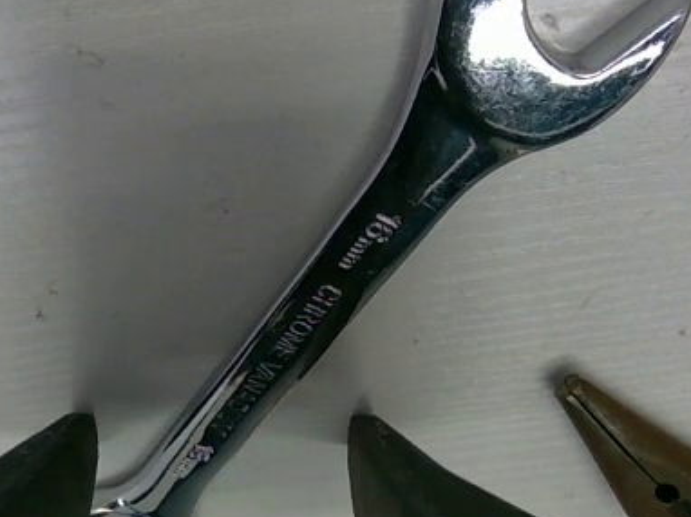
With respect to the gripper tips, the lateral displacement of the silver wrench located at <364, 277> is 25 millimeters right.
